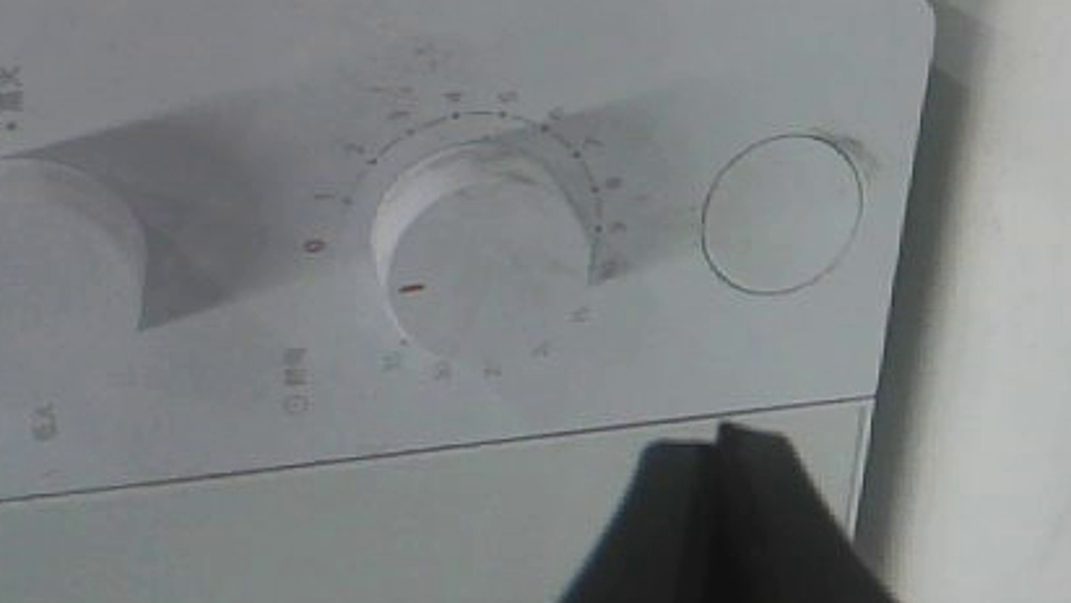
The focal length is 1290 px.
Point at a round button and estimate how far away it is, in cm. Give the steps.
Position in the image: (788, 204)
Edges: (720, 276), (842, 154)
Span in the image = sqrt((842 - 720)^2 + (276 - 154)^2) = 173 px
True span: about 3.5 cm
Depth = focal length * true span / span in the image = 1290 * 3.5 / 173 = 26.1 cm
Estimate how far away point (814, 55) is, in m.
0.257
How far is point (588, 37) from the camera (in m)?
0.239
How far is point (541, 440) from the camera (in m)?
0.271
